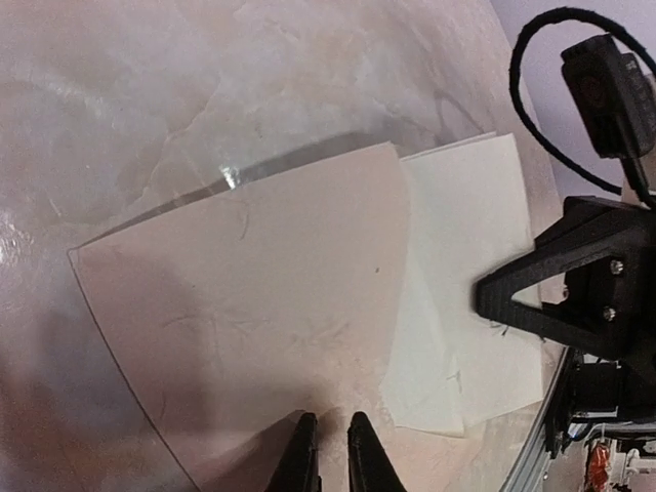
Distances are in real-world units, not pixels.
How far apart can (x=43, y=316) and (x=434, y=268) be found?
0.131 metres

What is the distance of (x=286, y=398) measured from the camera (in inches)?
4.13

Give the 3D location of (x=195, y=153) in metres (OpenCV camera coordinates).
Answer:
(-0.038, -0.027, 0.097)

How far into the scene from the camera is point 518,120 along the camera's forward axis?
341 millimetres

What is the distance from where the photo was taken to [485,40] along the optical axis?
32.3cm

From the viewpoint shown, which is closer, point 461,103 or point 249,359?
point 249,359

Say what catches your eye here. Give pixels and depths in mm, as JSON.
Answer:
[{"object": "tan envelope", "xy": [247, 278], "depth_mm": 102}, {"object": "white folded letter", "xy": [466, 297], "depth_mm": 141}]

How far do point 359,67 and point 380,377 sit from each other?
0.137m

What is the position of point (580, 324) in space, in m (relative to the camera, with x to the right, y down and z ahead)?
(0.110, 0.034, 0.130)

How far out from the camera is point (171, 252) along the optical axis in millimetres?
89

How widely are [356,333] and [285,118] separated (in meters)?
0.080

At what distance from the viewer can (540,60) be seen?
435 mm

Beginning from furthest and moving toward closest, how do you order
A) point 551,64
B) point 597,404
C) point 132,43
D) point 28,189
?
point 551,64 > point 597,404 > point 132,43 > point 28,189

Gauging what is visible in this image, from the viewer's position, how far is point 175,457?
0.259ft

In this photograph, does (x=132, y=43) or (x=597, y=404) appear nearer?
(x=132, y=43)

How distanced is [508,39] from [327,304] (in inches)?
20.76

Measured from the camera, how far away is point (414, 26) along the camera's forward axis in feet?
0.677

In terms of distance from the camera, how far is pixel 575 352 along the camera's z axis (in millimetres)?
374
